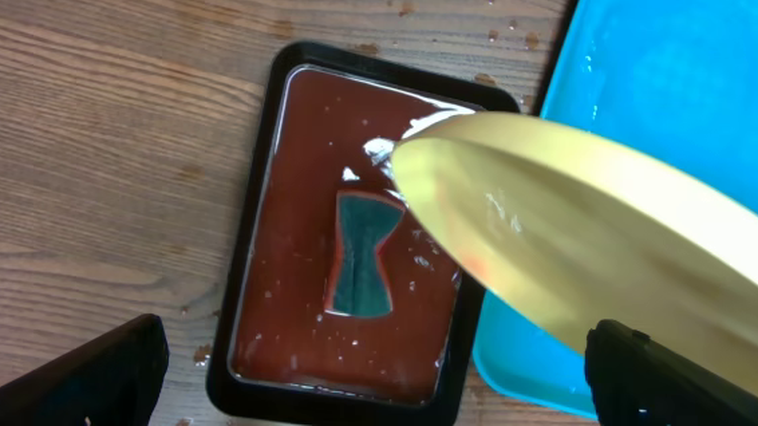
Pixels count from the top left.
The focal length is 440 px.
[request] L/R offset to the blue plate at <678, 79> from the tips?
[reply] Right: 26.3 centimetres
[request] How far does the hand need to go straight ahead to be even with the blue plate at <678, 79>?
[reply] 31.1 centimetres
